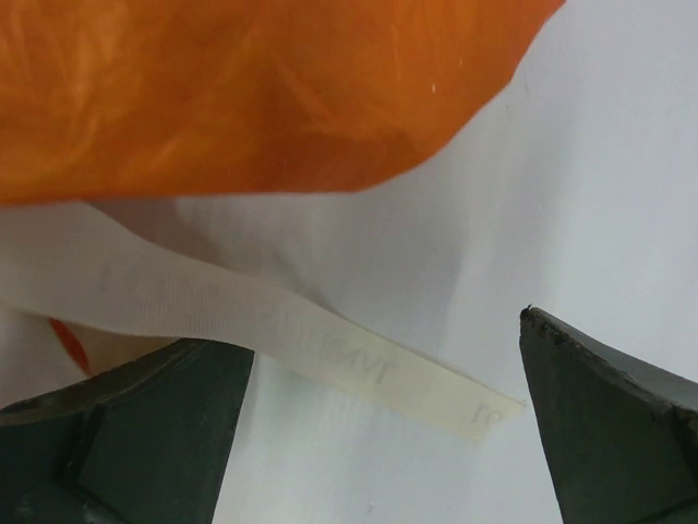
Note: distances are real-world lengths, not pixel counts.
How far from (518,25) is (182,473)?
11.7 cm

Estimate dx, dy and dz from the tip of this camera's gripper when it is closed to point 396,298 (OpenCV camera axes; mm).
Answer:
(6, -4, 24)

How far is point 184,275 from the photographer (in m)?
0.141

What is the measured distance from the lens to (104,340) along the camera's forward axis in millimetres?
136

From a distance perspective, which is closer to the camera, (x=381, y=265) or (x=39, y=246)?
(x=39, y=246)

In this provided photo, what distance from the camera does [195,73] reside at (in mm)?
69

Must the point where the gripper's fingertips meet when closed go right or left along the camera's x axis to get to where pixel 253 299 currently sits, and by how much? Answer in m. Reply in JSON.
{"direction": "left", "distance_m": 0.041}

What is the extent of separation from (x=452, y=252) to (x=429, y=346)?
0.124 feet

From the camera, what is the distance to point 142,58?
65mm

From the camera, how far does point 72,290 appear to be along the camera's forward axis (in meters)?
0.126

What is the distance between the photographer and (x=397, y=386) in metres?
0.181

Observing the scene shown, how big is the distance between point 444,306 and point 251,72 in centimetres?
13.0

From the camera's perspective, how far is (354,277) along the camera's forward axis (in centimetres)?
16.6

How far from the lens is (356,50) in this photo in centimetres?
7.9

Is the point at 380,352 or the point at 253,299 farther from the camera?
the point at 380,352

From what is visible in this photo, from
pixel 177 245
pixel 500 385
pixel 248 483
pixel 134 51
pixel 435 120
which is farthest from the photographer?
pixel 500 385

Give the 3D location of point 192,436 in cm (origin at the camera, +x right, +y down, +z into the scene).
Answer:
(-3.4, 3.8, 10.6)

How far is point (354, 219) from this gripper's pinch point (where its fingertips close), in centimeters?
3.5

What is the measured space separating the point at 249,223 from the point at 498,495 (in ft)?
0.553

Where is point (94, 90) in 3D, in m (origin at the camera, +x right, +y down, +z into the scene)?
(-0.033, -0.023, 0.065)

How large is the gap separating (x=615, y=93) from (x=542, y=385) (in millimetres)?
144

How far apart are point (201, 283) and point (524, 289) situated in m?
0.129

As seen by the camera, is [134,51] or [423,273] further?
[423,273]

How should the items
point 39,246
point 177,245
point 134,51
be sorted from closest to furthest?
point 134,51
point 39,246
point 177,245

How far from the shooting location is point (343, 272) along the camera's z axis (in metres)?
0.164

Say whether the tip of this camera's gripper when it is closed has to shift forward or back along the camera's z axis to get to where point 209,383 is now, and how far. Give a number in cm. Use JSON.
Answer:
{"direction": "back", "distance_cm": 3.3}

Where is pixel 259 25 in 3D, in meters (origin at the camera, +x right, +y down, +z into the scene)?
(-0.013, -0.034, 0.070)
